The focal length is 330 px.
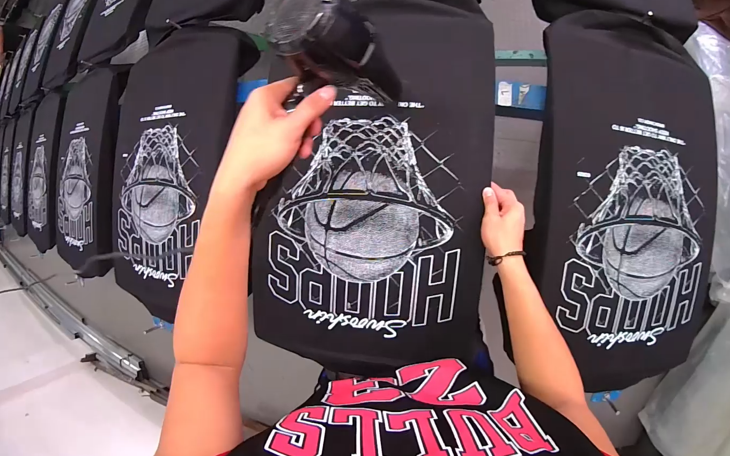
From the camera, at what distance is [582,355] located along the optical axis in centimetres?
46.1

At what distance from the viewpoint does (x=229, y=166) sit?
271mm

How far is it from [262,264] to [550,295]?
1.668 ft

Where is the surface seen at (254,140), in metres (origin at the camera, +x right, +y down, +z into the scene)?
(-0.097, -0.074, 0.268)

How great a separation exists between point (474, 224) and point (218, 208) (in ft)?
1.22

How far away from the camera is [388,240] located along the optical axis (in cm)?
53.1

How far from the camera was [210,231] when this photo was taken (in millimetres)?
282

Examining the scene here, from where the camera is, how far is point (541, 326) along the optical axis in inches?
15.03

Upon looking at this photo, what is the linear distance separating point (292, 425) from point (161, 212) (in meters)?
0.60

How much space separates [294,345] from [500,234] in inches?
16.78

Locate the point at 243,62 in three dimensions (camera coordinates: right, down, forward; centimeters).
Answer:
(-27.6, -35.9, 63.1)

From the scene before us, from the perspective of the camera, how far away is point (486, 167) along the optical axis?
0.48 meters

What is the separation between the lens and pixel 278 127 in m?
0.27

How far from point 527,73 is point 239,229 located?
119.7 cm

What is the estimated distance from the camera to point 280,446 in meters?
0.22

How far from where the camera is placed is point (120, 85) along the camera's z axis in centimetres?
72.3

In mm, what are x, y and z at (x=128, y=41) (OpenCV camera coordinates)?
(-759, -560, 708)
